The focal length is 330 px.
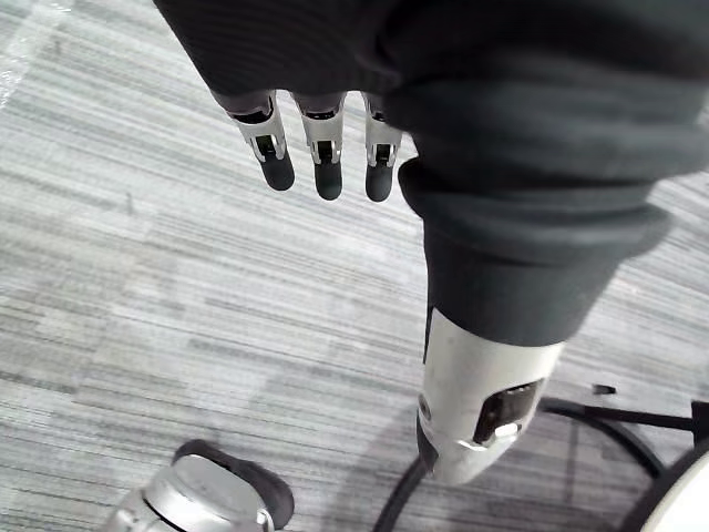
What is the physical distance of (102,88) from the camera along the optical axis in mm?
591

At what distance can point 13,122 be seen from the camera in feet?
1.76

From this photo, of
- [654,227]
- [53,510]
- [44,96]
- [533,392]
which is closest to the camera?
[654,227]

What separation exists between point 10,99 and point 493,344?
835 mm

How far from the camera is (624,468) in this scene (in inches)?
25.72

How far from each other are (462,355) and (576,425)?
73.8cm

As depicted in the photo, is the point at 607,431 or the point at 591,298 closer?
the point at 591,298

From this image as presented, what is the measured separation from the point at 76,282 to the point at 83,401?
6.88 inches

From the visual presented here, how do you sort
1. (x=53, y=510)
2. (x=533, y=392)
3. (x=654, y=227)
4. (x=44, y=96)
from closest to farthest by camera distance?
(x=654, y=227), (x=533, y=392), (x=53, y=510), (x=44, y=96)

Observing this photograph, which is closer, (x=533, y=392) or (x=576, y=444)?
(x=533, y=392)

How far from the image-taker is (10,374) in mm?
457

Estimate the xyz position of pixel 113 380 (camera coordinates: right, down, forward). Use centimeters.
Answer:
(-36.2, 15.1, 48.5)

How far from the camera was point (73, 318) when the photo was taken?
1.613ft

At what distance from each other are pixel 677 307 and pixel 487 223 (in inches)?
40.77

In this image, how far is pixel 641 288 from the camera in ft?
2.57

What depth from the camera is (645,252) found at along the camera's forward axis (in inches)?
2.60

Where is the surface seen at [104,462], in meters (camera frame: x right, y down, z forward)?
(-0.357, 0.256, 0.460)

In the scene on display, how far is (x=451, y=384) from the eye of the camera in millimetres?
88

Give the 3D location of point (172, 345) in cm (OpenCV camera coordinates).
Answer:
(-29.4, 10.6, 51.5)

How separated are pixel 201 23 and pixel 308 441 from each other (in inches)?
21.99

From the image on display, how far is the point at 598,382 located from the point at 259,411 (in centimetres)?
66.1

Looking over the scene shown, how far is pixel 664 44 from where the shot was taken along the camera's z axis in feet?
0.14

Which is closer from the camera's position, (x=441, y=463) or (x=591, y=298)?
(x=591, y=298)
